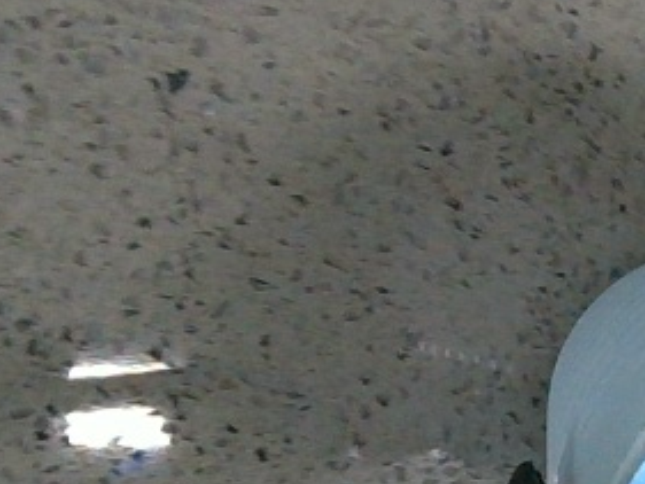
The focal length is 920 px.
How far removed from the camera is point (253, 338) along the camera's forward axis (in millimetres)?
159

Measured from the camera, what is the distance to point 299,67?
0.157 m

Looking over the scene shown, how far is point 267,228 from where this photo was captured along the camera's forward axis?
15.8 cm

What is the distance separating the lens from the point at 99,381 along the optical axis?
0.157m

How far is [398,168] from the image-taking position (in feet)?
0.520

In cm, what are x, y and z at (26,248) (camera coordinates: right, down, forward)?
(-4.7, 0.2, 15.6)

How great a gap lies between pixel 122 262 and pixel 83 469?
3.5cm

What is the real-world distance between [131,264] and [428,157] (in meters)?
0.052

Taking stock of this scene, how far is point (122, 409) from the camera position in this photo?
158mm

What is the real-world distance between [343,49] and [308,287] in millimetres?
40

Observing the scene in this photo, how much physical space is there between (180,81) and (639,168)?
3.16 inches

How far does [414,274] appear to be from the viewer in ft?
0.524

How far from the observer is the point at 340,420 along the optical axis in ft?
0.526

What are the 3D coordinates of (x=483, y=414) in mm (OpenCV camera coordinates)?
(29, 31, 162)

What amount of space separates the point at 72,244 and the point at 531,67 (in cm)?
8.2

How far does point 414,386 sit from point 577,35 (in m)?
0.068

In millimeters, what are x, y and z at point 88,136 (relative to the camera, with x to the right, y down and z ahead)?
(-37, -16, 155)

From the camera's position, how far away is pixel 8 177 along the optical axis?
0.155 meters
